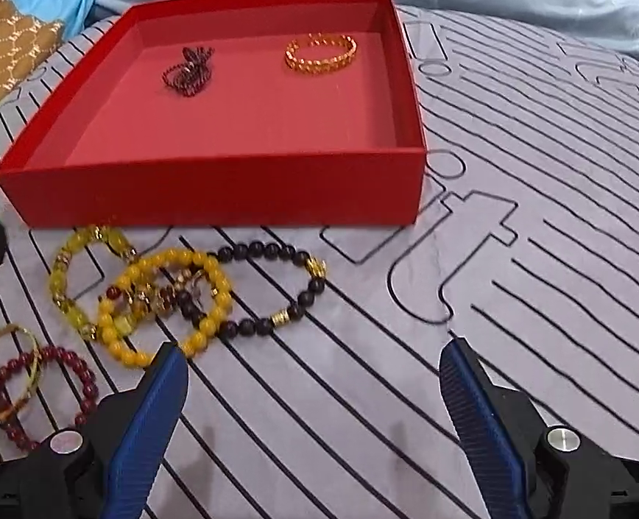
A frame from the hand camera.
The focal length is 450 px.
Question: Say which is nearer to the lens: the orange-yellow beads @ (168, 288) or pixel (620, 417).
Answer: Pixel (620, 417)

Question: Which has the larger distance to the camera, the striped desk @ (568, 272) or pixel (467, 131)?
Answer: Pixel (467, 131)

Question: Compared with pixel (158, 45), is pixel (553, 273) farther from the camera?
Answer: Nope

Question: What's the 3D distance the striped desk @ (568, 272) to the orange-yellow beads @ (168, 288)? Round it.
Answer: ~20 centimetres

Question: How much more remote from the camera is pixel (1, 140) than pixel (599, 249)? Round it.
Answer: ~10 centimetres

